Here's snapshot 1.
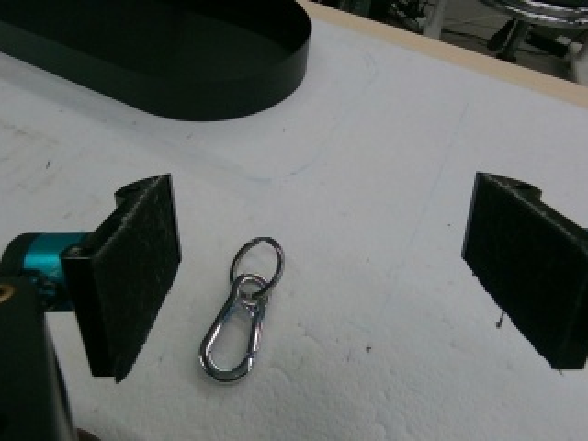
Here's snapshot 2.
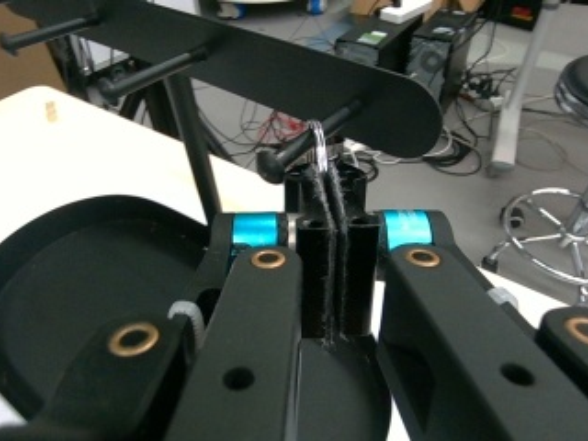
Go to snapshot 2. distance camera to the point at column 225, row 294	67 mm.
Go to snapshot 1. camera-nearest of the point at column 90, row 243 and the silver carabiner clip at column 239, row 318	The point at column 90, row 243.
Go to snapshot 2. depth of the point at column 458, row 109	1681 mm.
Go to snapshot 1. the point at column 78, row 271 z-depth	71 mm.
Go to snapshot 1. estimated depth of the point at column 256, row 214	211 mm.
